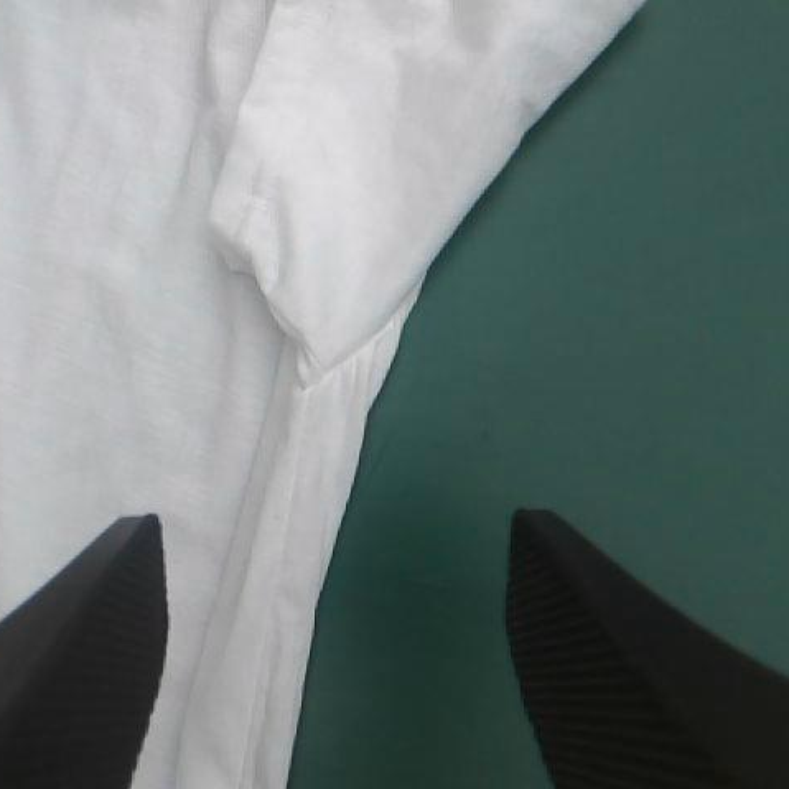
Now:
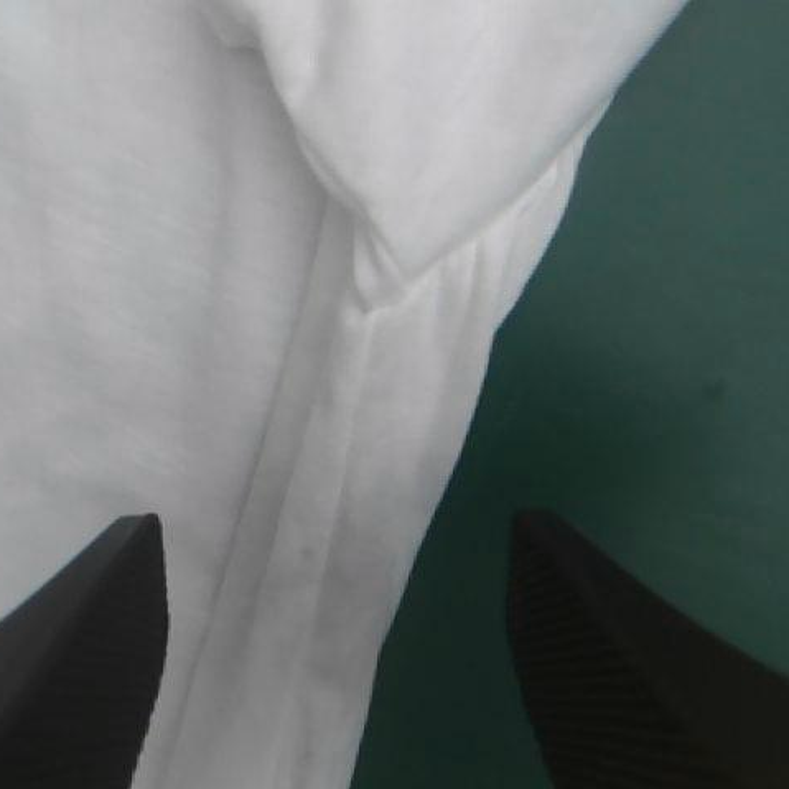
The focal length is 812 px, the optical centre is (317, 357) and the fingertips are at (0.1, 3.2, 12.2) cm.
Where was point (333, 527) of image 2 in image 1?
[291, 503]
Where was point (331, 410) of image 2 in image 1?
[289, 439]
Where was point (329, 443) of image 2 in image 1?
[288, 457]
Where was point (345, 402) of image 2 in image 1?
[295, 435]
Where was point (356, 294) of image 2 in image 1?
[299, 379]
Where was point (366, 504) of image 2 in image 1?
[308, 490]
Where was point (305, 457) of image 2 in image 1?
[275, 466]
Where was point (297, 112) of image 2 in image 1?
[269, 295]
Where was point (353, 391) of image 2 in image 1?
[299, 428]
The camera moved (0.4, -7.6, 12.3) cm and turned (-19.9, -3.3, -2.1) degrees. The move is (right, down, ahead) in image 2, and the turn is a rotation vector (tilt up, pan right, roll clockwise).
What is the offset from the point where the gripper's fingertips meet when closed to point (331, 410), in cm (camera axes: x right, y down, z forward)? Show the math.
Same point in image 1: (289, 439)
Lens distortion: small
With the camera's turn undone = (289, 439) rotated by (19.9, 3.3, 2.1) degrees = (338, 152)
Parallax in y = 152 − 410 = -258 px
Pixels from centre = 152 − 357 = -205 px
Depth = (focal length × move down − pixels from centre × move ahead) ÷ parallax = (812 × (-7.6) − (-205) × 12.3) ÷ (-258) = (-6171.2 − (-2521.5)) ÷ (-258) = -3649.7 ÷ (-258) = 14.1 cm
Right of the camera = (x − centre x) × depth ÷ focal length = (331 − 317) × 14.1 ÷ 812 = 0.2 cm
Down from the camera = (y − centre y) × depth ÷ focal length = (410 − 357) × 14.1 ÷ 812 = 0.9 cm
From the fingertips = (right, down, depth) − fingertips = (0.2, 0.9, 14.1) − (0.1, 3.2, 12.2) = (0.1, -2.3, 1.9) cm
Between the fingers? no
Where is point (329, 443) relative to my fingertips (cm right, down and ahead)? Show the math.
Same point in image 1: (288, 457)
Lens distortion: small
With the camera's turn undone = (288, 457) rotated by (19.9, 3.3, 2.1) degrees = (337, 171)
Parallax in y = 171 − 443 = -272 px
Pixels from centre = 171 − 357 = -186 px
Depth = (focal length × move down − pixels from centre × move ahead) ÷ parallax = (812 × (-7.6) − (-186) × 12.3) ÷ (-272) = (-6171.2 − (-2287.8)) ÷ (-272) = -3883.4 ÷ (-272) = 14.3 cm
Right of the camera = (x − centre x) × depth ÷ focal length = (329 − 317) × 14.3 ÷ 812 = 0.2 cm
Down from the camera = (y − centre y) × depth ÷ focal length = (443 − 357) × 14.3 ÷ 812 = 1.5 cm
From the fingertips = (right, down, depth) − fingertips = (0.2, 1.5, 14.3) − (0.1, 3.2, 12.2) = (0.1, -1.7, 2.1) cm
Between the fingers? no
